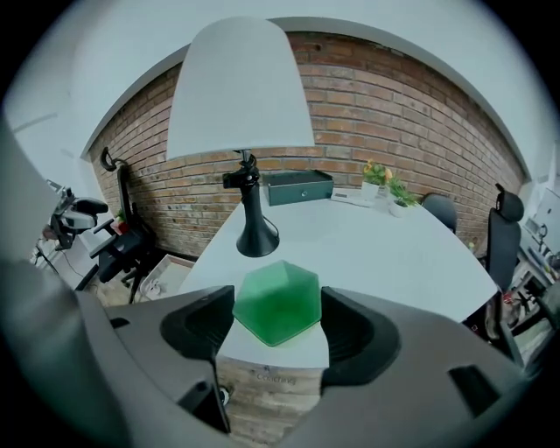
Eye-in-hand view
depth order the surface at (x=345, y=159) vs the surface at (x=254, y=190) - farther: the surface at (x=345, y=159)
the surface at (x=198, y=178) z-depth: 68.1 cm
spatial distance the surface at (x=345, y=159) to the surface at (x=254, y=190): 51.6 cm
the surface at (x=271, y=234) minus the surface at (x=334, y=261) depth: 3.7 cm
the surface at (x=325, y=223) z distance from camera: 35.2 cm
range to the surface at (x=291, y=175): 49.2 cm
